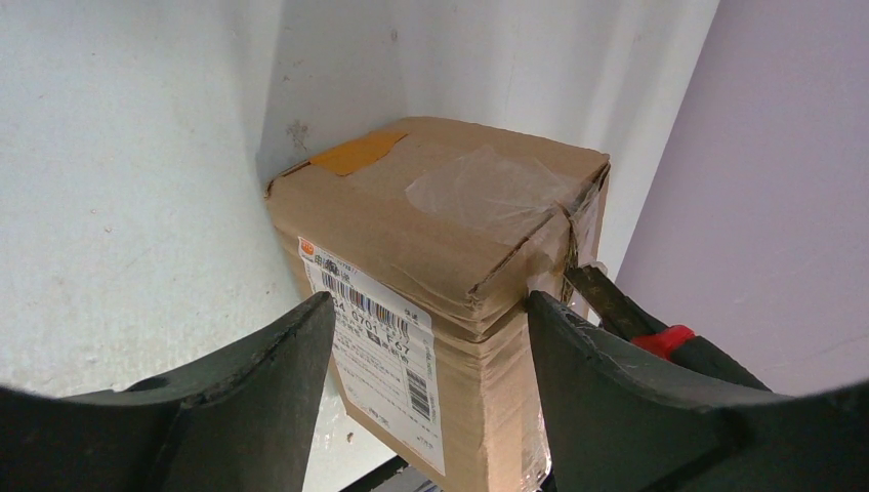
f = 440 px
(1) does the white barcode label at (374, 337) fall within 80 millimetres of gripper tips
Return a boolean.
Solution: true
